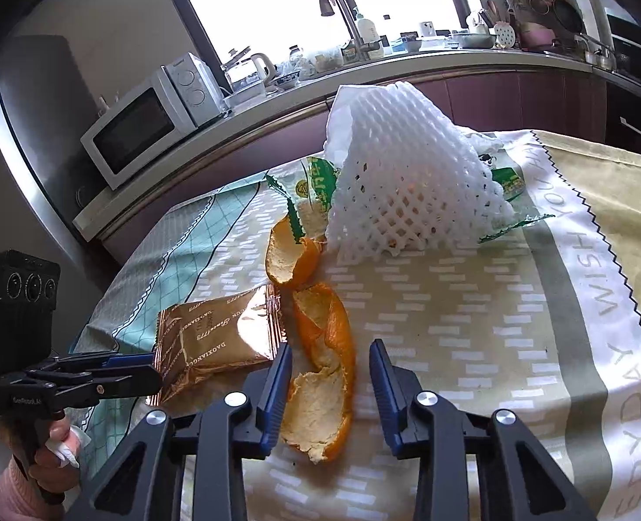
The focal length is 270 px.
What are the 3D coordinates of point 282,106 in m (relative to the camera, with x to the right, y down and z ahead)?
(-0.088, -0.354, 0.539)

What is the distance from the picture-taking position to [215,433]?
59 mm

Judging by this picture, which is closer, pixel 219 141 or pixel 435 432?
pixel 435 432

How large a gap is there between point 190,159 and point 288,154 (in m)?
0.237

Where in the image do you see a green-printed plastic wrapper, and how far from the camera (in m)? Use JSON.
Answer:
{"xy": [318, 187], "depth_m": 0.185}

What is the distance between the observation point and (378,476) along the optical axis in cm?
8.3

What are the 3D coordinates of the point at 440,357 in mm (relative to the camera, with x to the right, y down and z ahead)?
(59, 46, 115)

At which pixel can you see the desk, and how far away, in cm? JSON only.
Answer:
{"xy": [524, 331], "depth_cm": 10.4}

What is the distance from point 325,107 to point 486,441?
0.661 m

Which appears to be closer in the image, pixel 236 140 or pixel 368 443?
pixel 368 443

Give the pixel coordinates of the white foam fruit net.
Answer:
(410, 178)

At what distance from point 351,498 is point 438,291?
0.117 metres

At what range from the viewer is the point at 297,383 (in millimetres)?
118

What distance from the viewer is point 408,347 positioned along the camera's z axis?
12.5cm

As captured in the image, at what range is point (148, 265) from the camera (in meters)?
0.314

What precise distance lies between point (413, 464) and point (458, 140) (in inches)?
6.68

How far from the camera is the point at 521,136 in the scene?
21.9 cm

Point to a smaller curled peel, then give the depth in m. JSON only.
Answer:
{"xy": [292, 257], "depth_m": 0.172}

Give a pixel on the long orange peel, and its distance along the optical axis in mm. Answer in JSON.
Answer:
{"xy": [327, 375], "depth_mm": 118}

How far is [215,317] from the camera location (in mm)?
164

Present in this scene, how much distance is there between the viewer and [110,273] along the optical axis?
65.1 cm

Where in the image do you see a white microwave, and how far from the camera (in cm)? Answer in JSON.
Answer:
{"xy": [152, 117], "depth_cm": 60.8}

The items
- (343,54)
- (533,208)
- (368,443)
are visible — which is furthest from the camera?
(343,54)
